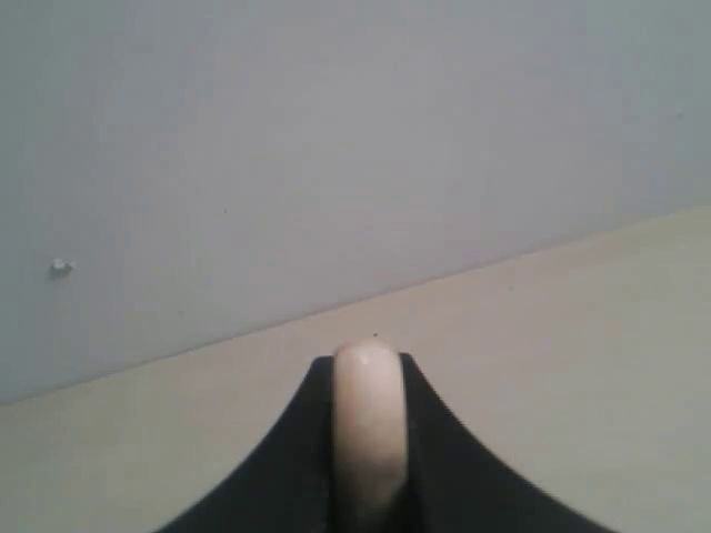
Operator: Is the point at (x=164, y=178) nearer than 20 centimeters to the camera or not? Yes or no?
Robot: no
Operator: Is the handle at (x=367, y=412) nearer than 5 centimeters to the camera or not? Yes or no?
Robot: no
Operator: Is the point at (x=129, y=299) nearer than 28 centimeters to the camera or not? Yes or no?
Robot: no
Operator: Is the point at (x=363, y=490) nearer than 3.6 centimeters to the camera or not? Yes or no?
Robot: no
Operator: Is the point at (x=519, y=20) nearer than 16 centimeters to the camera or not? Yes or no?
Robot: no
Operator: Is the point at (x=23, y=97) nearer than 83 centimeters to the camera or not? Yes or no?
Robot: yes
